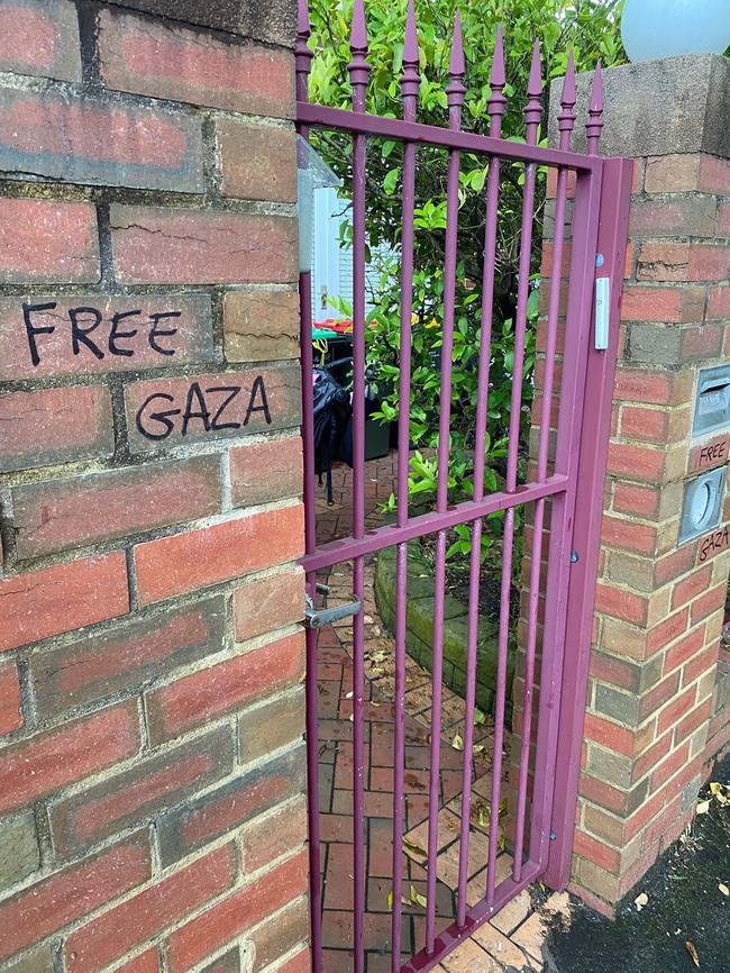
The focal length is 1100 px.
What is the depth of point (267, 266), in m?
1.336
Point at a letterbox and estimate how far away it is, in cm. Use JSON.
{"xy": [702, 503], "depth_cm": 218.7}
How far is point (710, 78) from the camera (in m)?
1.857
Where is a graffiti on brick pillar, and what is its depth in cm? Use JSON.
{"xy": [202, 409], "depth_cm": 131.2}
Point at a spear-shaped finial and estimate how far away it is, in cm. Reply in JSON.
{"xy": [456, 75], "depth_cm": 160.8}
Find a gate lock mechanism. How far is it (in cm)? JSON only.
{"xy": [328, 612], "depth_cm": 156.5}
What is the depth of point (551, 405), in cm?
210.4
